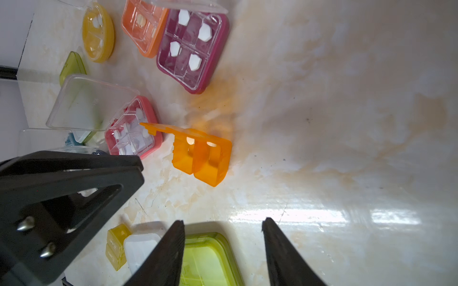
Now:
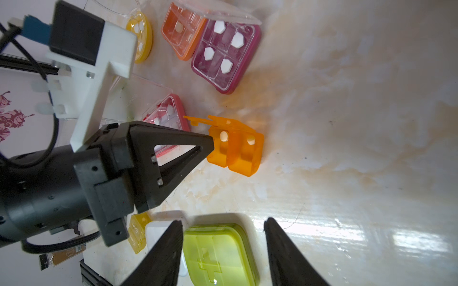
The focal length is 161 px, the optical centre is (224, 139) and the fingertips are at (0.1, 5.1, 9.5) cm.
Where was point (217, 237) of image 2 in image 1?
[197, 250]
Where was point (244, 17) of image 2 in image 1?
[208, 5]
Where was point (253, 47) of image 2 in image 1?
[221, 39]
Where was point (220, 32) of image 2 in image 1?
[185, 24]
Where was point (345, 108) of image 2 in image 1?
[321, 104]
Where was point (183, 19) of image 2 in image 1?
[145, 11]
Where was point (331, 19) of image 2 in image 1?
[303, 5]
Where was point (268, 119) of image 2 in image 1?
[243, 120]
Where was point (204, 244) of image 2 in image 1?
[185, 258]
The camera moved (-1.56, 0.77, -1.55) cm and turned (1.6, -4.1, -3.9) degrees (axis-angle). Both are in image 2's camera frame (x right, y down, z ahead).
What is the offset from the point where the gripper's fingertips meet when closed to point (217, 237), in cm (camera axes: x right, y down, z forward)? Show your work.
In image 1: (197, 250)
Lens distortion: small
With the camera's turn undone = (197, 250) rotated by (-1.6, 4.1, 3.9) degrees = (201, 254)
Disparity in y = 254 - 237 = 17 px
Pixels from centre = 254 - 139 = 115 px
Depth = (focal length × move down - pixels from centre × move ahead) / disparity = (161 × 0.77 - 115 × (-1.55)) / 17 = (123.97 - (-178.25)) / 17 = 302.22 / 17 = 17.8 cm
Right of the camera ≈ -0.8 cm
Down from the camera ≈ 10.2 cm
From the fingertips = (right, down, depth) - fingertips = (-0.8, 10.2, 17.8) - (0.1, 5.1, 9.5) = (-0.9, 5.1, 8.3) cm
Between the fingers? no
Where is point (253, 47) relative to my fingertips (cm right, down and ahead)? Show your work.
In image 1: (221, 39)
Lens distortion: small
With the camera's turn undone = (221, 39) rotated by (-1.6, 4.1, 3.9) degrees = (239, 45)
Disparity in x = 239 - 253 = -14 px
Pixels from centre = 239 - 224 = 15 px
Depth = (focal length × move right - pixels from centre × move ahead) / disparity = (161 × (-1.56) - 15 × (-1.55)) / (-14) = (-251.16 - (-23.25)) / (-14) = -227.91 / (-14) = 16.3 cm
Right of the camera ≈ 3.0 cm
Down from the camera ≈ -8.7 cm
From the fingertips = (right, down, depth) - fingertips = (3.0, -8.7, 16.3) - (0.1, 5.1, 9.5) = (2.9, -13.8, 6.8) cm
Between the fingers? no
